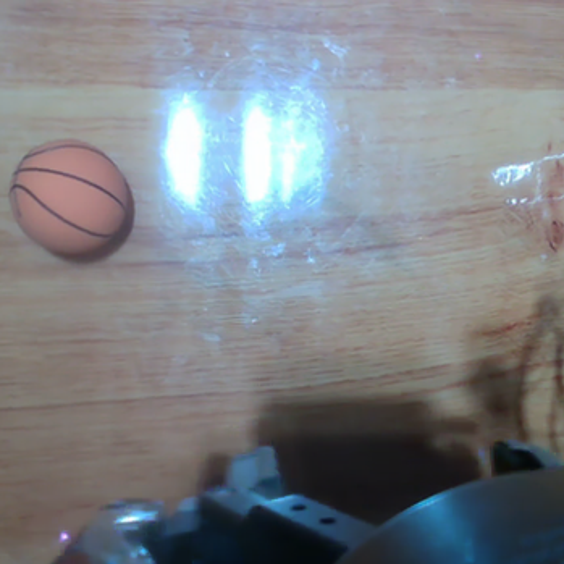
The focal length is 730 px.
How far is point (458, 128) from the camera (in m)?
0.42
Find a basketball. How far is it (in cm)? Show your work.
Position in the image: (68, 191)
Endpoints: (27, 155), (113, 241)
Size in the image = √((113 - 27)² + (241 - 155)²) = 122 px
True size ≈ 6.1 cm
Distance = focal length × true size / size in the image = 730 × 6.1 / 122 = 36.5 cm
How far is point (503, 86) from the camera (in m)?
0.42
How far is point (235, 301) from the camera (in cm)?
42.8
